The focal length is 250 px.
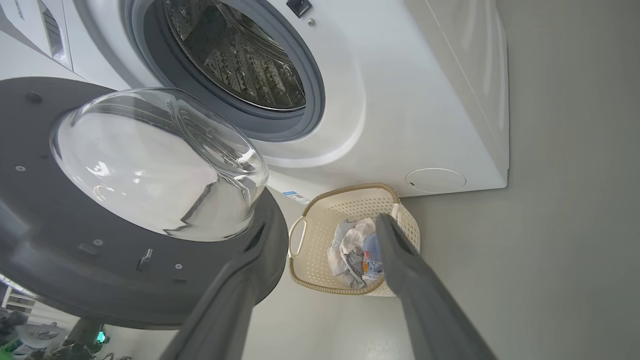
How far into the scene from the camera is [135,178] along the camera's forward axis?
0.841 ft

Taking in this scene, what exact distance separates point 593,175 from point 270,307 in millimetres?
757

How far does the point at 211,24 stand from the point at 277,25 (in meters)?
0.357

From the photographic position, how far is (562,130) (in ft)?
1.371

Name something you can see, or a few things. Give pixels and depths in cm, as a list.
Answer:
- clothes (350, 250): 50.0 cm
- basket (310, 260): 58.6 cm

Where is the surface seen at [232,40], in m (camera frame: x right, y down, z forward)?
(-0.205, -0.324, 0.572)

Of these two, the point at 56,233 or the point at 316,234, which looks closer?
the point at 56,233

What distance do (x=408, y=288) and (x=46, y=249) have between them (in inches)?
10.46

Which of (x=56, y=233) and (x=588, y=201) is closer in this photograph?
(x=56, y=233)

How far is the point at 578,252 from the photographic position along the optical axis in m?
0.329

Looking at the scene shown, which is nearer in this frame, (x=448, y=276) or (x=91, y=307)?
(x=91, y=307)

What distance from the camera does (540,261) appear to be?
0.356 meters

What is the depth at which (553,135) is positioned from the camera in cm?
42.4

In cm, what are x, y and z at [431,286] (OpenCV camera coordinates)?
(3.0, 2.8, 6.6)

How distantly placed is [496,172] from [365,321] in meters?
0.368

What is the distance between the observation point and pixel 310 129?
0.454 metres

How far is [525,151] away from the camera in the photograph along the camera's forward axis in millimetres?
444

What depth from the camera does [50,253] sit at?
7.22 inches
